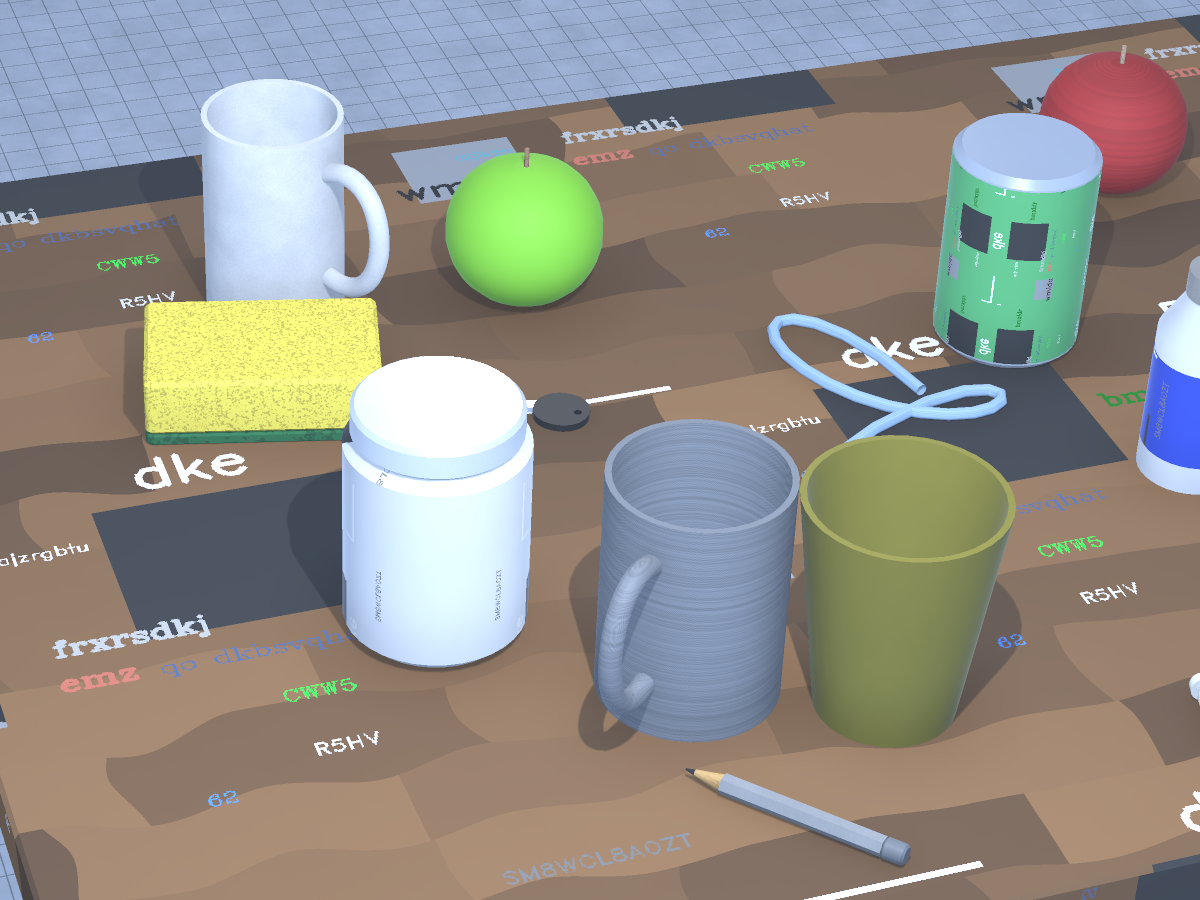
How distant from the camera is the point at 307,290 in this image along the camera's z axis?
1664mm

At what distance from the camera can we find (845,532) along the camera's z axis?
4.732ft

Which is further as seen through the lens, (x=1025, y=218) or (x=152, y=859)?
(x=1025, y=218)

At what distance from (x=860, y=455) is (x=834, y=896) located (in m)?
0.195

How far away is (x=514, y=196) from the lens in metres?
1.660

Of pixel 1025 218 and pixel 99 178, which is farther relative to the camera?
pixel 99 178

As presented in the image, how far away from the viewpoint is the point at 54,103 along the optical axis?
3632 mm

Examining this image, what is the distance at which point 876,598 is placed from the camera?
1374 mm

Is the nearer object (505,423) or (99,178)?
(505,423)

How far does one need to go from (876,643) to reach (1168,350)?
0.261 meters

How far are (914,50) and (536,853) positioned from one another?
8.375 ft

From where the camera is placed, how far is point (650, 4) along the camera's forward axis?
3878 millimetres

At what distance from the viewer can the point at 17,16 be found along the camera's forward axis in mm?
3791

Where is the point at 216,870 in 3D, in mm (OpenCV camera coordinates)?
(-156, 171, 1351)

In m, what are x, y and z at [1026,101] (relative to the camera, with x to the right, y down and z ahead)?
(0.244, -0.200, 1.904)

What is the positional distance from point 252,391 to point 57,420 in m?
0.102

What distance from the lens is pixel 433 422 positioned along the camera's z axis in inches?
55.60
